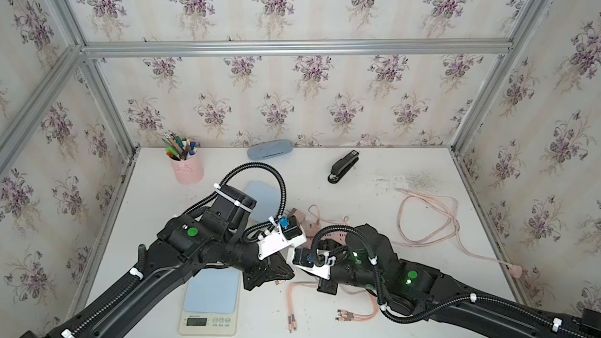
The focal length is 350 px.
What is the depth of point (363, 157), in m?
1.211
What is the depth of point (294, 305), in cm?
87.2
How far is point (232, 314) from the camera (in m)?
0.834
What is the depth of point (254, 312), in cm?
85.4
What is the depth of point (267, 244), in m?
0.616
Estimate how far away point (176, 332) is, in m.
0.818
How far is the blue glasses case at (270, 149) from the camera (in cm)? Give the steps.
Actual span ≈ 15.7 cm
Opposite edges: (248, 155), (292, 143)
Apparent span = sqrt((292 - 248)^2 + (155 - 143)^2) = 46 px
Depth = focal length * actual span / apparent span = 350 * 15.7 / 46 = 119.5 cm
